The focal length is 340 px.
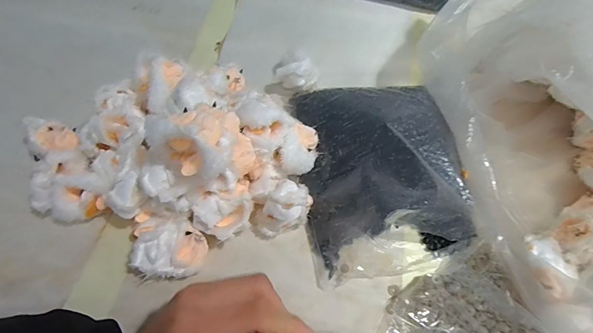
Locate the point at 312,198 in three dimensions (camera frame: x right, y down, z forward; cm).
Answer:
(1.7, 3.3, 36.1)

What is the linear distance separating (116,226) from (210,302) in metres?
0.192

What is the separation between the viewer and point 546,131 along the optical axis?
1.425ft

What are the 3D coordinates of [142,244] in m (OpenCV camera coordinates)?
(-0.142, 0.072, 0.317)

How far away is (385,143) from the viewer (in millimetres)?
376

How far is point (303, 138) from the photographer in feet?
1.209

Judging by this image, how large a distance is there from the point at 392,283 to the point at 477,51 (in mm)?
289

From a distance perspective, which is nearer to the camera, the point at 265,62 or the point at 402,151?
the point at 402,151

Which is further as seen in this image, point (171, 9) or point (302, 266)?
point (171, 9)

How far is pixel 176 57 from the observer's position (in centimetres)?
48.1

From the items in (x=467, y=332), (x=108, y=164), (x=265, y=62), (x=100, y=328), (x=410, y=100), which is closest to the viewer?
(x=100, y=328)

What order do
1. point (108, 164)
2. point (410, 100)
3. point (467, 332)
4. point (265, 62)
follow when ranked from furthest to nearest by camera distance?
point (265, 62) → point (410, 100) → point (108, 164) → point (467, 332)

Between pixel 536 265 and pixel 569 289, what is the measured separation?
0.031m

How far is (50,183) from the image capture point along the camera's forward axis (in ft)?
1.098

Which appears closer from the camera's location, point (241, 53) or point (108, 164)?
point (108, 164)

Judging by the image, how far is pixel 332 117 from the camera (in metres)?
0.398

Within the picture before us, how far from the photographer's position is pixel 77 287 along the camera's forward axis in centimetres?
32.3

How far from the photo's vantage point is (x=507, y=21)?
0.392 m

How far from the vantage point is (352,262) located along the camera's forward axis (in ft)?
1.140

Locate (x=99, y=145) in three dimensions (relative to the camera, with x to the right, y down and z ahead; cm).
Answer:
(-20.9, -2.3, 36.4)

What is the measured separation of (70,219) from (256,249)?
0.612ft

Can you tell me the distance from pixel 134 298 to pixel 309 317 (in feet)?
0.542

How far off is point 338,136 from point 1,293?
14.11 inches
